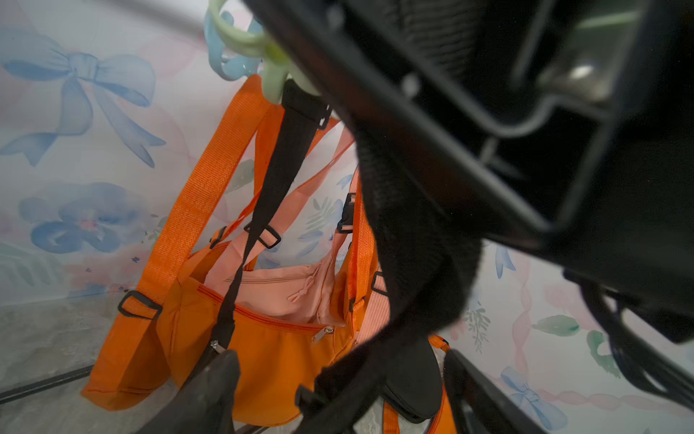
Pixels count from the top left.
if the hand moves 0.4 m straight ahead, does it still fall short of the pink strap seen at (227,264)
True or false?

False.

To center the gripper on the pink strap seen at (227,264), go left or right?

left

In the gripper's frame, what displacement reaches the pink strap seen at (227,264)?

0.168 m to the left; 0.126 m down; 0.230 m forward.

